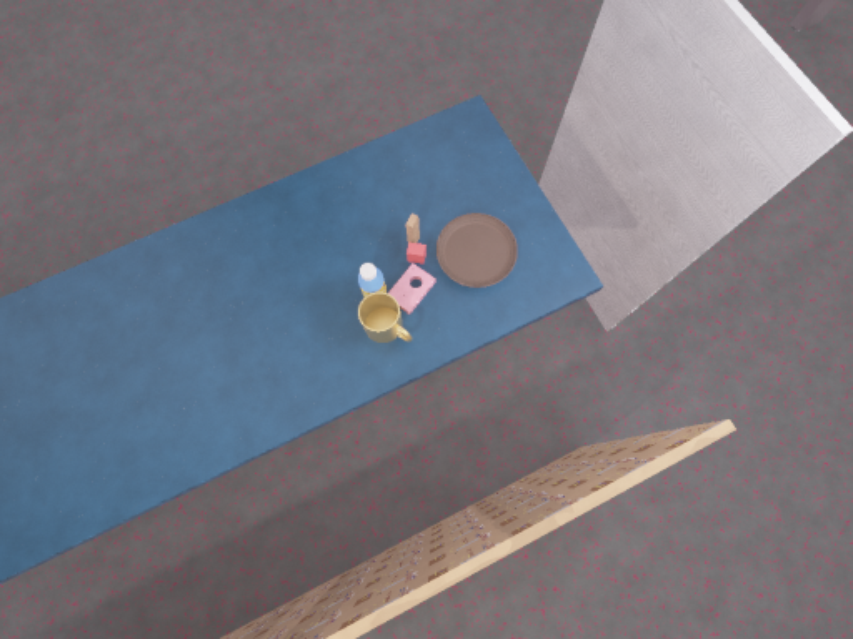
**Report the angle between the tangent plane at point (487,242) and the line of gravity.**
Approx. 90 degrees.

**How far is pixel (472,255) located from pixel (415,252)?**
Approx. 5 inches.

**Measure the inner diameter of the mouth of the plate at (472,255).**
Approx. 7 inches.

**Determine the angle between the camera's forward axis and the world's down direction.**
Approx. 17 degrees.

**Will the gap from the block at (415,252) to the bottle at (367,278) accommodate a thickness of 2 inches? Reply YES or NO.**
YES.

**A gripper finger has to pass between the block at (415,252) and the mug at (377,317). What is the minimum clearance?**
Approx. 4 inches.

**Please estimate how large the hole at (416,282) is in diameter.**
Approx. 1 inch.

